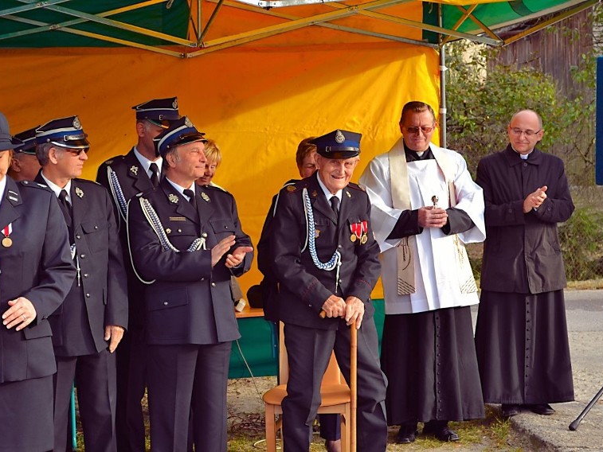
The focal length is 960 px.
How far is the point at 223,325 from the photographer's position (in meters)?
4.57

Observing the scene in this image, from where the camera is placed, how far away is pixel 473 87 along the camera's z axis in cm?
1124

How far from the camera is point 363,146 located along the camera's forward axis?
6.58 m

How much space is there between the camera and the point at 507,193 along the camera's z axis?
19.5ft

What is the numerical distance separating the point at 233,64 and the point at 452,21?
1.50m

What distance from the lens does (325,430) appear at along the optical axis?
17.6 ft

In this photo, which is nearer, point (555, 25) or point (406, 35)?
point (406, 35)

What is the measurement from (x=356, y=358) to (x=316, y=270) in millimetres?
473

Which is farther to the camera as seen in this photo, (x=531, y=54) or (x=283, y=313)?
(x=531, y=54)

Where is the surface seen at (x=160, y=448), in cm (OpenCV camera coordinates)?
(-67, 106, 455)

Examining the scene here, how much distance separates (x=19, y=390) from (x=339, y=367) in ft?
5.69

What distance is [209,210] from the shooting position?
4.67 meters

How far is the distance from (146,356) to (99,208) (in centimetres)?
78

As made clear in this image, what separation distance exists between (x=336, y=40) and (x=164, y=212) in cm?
247

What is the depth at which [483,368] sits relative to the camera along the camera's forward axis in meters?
5.93

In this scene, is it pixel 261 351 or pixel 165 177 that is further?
pixel 261 351

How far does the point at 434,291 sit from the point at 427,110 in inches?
41.0

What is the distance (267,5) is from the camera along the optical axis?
538cm

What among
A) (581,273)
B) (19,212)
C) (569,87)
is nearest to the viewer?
(19,212)

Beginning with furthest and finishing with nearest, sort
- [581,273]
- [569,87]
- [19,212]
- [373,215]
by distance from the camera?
1. [569,87]
2. [581,273]
3. [373,215]
4. [19,212]

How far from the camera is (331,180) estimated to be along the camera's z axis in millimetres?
4810

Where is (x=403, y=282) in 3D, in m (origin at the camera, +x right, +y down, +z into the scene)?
(0.58, 0.33, 5.52)

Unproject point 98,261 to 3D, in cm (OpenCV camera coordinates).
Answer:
(-93, 16, 442)
